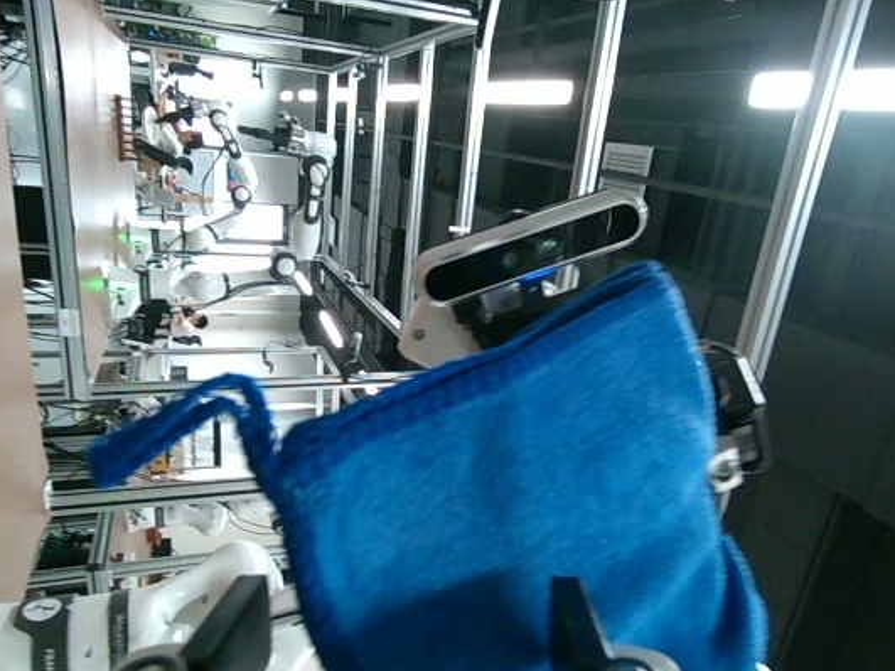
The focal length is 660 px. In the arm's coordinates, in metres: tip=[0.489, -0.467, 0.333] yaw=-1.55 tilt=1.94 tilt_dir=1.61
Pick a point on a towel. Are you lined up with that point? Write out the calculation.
Towel: pixel (530, 509)
Where the gripper would land if lowered vertically: left of the image
Error right in the image ≈ 0.018 m
Error up in the image ≈ -0.032 m
Image right, in the arm's axes = (cos(yaw), sin(yaw)) = (cos(-1.55), sin(-1.55)) = (0.021, -1.000)
Image up, in the arm's axes = (-sin(yaw), cos(yaw)) = (1.000, 0.021)
Move = error right × image right + error up × image up = 0.018 × (0.021, -1.000) + (-0.032) × (1.000, 0.021) = (-0.032, -0.019) m
New position = tip + move = (0.489, -0.467) + (-0.032, -0.019) = (0.457, -0.486) m
Distance to move = √((-0.032)² + (-0.019)²) = 0.037 m
Lined up (within 0.02 m)? 0.037 ≥ 0.02, so no
